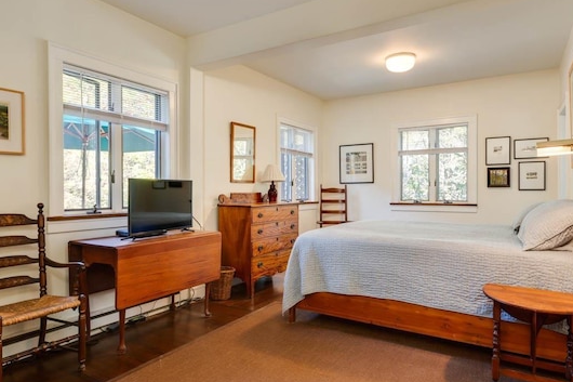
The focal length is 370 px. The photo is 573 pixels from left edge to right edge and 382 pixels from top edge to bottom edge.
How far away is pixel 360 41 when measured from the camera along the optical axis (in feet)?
12.2

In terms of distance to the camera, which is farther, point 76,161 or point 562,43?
point 562,43

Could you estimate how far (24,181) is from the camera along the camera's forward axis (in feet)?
8.37

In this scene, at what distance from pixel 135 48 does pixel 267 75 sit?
1.93 m

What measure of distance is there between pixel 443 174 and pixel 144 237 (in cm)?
423

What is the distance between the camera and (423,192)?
215 inches

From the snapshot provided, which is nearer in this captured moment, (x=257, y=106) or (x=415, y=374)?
(x=415, y=374)

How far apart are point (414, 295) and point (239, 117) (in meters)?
2.89

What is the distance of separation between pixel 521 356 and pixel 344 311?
1177mm

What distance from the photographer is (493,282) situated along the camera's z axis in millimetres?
2269

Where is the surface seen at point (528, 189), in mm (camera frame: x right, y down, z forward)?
(3098, -11, 4730)

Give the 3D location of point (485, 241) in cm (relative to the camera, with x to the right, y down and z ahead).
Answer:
(138, 35, 254)

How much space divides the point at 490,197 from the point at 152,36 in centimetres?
452

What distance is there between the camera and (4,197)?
245 cm

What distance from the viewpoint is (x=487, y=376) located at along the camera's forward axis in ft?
7.14

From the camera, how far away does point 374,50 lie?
12.9 ft

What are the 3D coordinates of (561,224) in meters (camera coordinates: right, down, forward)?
(1.65, 0.20, 2.20)

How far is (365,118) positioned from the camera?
231 inches

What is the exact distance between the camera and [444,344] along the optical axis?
8.60 feet

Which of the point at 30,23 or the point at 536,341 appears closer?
the point at 536,341

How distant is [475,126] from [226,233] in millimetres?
3652

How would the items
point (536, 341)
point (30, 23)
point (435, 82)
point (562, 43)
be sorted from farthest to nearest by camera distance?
1. point (435, 82)
2. point (562, 43)
3. point (30, 23)
4. point (536, 341)

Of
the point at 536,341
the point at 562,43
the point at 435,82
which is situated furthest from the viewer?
the point at 435,82
